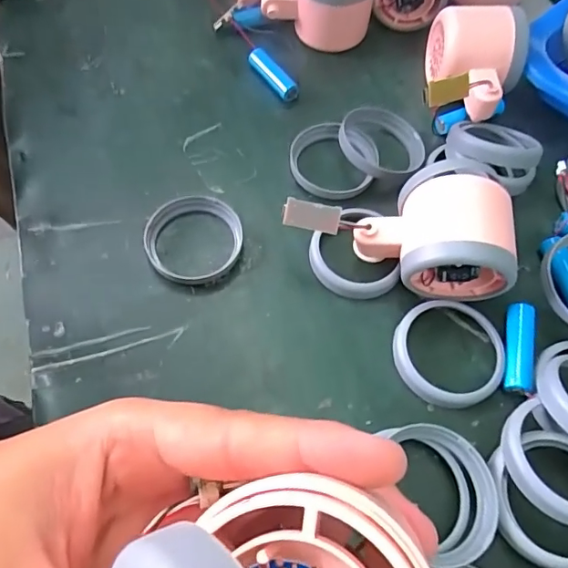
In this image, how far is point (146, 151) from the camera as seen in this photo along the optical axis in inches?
13.63

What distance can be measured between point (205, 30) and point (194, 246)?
201mm

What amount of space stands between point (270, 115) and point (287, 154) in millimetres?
43

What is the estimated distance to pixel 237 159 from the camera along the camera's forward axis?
13.53 inches

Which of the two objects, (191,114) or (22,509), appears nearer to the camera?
(22,509)

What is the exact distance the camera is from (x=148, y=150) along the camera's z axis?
0.347m

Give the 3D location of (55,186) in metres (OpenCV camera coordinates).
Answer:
(-0.152, -0.065, 0.328)

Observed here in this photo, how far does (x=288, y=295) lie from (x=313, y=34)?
21.4cm

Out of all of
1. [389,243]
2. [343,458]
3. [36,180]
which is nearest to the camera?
[343,458]

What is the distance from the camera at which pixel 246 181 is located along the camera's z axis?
334 millimetres

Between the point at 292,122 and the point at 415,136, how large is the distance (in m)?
0.086

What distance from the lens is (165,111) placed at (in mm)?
361

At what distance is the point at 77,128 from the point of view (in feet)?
1.148

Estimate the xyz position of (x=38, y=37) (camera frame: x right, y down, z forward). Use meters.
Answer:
(-0.194, -0.194, 0.383)

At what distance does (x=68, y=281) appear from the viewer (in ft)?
0.981

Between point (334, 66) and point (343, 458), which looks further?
point (334, 66)

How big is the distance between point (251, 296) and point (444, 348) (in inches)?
4.47

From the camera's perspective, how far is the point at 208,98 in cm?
37.1

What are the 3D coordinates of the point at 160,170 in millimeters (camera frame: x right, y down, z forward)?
(-84, -78, 341)

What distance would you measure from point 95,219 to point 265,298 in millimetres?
120

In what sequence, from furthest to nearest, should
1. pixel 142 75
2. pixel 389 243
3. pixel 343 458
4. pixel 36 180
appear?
pixel 142 75 → pixel 36 180 → pixel 389 243 → pixel 343 458

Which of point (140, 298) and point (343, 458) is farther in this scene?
point (140, 298)

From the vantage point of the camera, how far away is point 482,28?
335 mm
